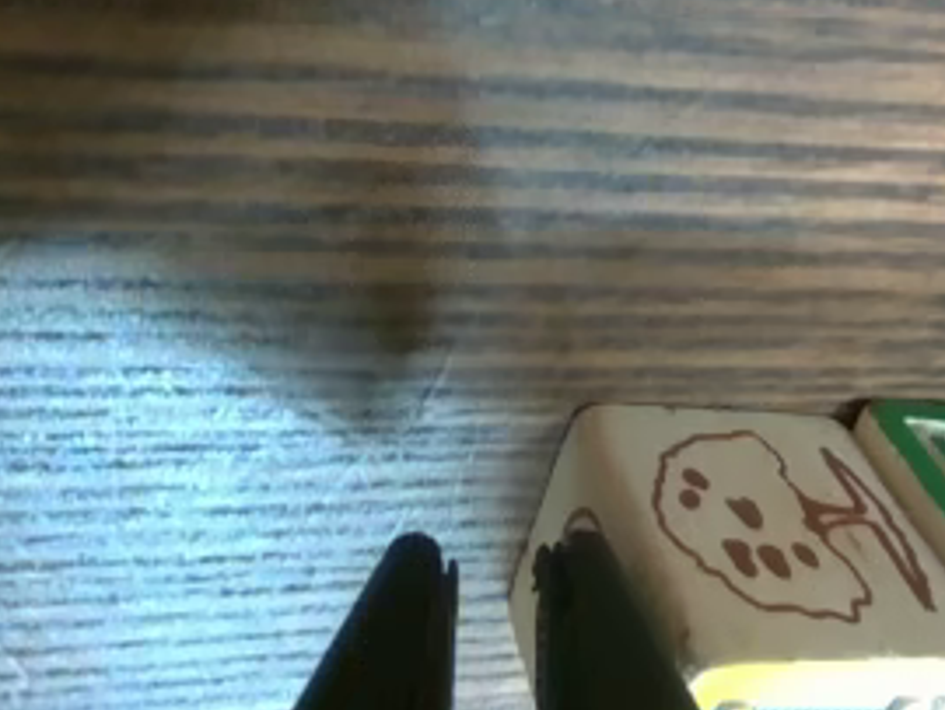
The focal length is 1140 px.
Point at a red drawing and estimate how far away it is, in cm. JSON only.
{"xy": [754, 536], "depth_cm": 9.7}
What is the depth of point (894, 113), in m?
0.100
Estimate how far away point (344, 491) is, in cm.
10.8
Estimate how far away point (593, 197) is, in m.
0.097
